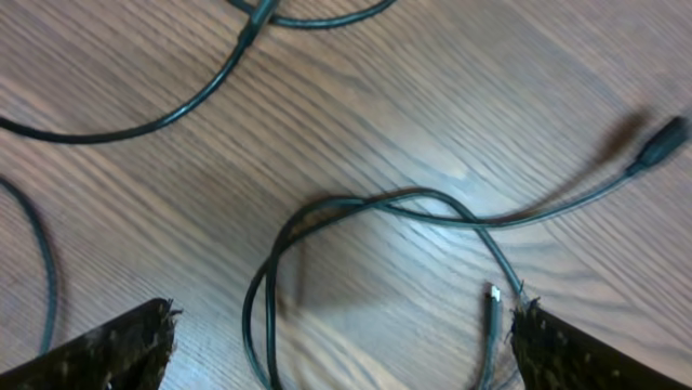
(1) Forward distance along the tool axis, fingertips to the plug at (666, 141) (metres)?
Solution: 0.104 m
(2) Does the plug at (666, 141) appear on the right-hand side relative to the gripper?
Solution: yes
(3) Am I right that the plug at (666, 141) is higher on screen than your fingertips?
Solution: yes
